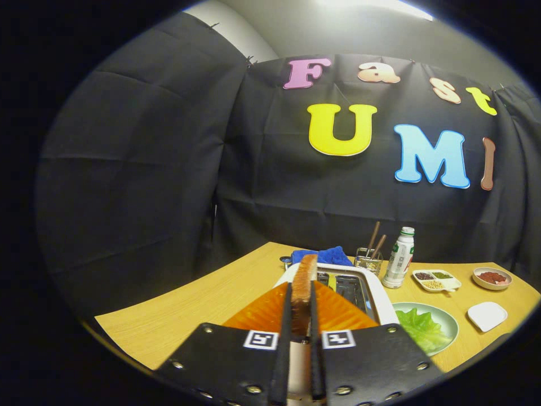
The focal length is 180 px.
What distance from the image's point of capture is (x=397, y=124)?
23.62 inches

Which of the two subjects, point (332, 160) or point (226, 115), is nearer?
point (332, 160)

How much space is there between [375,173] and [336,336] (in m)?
0.742

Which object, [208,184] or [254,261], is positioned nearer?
[254,261]

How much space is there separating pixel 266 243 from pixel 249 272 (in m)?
0.349

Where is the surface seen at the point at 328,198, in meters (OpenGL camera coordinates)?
(0.237, 0.021, -0.727)

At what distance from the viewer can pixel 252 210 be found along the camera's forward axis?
34.44 inches

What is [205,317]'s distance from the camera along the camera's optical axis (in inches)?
11.25

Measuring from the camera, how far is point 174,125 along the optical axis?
655 mm

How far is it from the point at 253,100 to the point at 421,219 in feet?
3.558

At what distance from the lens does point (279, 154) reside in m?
0.821

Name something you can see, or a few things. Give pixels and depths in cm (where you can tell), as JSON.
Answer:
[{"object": "blue cloth", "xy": [328, 255], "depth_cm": 49.6}, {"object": "wooden table", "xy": [186, 307], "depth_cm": 30.8}, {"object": "white toaster", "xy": [384, 301], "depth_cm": 12.9}, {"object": "divided dish", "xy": [435, 280], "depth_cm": 35.4}, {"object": "pale green plate", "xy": [447, 317]}, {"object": "white square dish", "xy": [487, 316]}]

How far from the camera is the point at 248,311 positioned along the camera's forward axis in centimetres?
8.9

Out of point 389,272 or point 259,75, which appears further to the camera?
point 259,75

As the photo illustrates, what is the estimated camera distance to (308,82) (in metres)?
0.796

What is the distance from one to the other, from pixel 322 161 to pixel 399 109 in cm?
49.1

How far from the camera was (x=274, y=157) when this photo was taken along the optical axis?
2.728 ft

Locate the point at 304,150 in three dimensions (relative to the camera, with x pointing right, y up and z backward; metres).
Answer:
(0.141, 0.265, -0.777)
